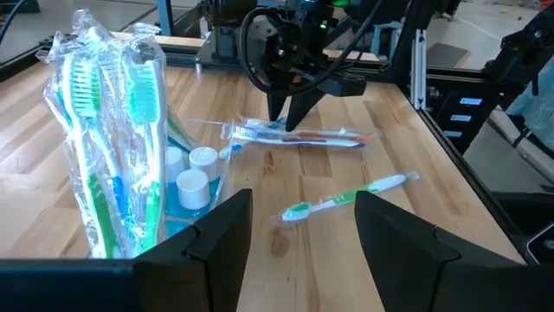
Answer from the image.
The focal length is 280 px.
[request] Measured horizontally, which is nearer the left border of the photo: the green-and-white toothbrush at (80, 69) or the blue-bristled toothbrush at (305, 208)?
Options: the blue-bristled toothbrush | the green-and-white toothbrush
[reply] the green-and-white toothbrush
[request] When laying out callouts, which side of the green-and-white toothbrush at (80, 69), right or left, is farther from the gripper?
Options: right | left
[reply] left
